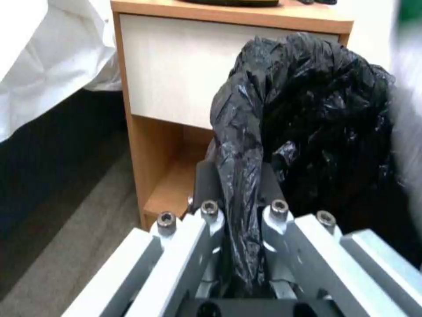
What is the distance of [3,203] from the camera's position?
33.4 cm

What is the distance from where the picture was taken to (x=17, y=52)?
8.18 inches

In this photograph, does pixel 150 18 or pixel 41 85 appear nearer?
pixel 41 85

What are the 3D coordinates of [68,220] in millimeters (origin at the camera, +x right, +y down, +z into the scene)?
(-417, 137, 624)

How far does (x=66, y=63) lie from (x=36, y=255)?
439 mm

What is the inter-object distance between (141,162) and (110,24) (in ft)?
0.80

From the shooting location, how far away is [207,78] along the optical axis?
37.5 centimetres

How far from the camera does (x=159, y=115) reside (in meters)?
0.44

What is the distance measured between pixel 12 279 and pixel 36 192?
251 mm

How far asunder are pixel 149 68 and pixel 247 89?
0.31 m

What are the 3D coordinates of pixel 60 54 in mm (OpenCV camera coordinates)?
(-214, -111, 302)

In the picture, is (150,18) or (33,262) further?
(33,262)

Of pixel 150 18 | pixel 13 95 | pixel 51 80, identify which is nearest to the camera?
pixel 13 95

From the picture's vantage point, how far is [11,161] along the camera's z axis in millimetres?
333

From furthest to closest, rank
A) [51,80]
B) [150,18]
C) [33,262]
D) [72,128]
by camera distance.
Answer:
1. [33,262]
2. [72,128]
3. [150,18]
4. [51,80]

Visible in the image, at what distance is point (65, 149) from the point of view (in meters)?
0.43

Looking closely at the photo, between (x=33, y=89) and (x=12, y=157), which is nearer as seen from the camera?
(x=33, y=89)

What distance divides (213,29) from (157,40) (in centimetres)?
10.3

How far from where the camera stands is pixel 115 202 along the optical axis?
675 millimetres

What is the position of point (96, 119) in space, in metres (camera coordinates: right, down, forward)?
(-0.275, -0.069, 0.512)

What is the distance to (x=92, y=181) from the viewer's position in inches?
28.99

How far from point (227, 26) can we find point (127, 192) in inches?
21.13

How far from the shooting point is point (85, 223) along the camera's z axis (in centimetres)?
61.6
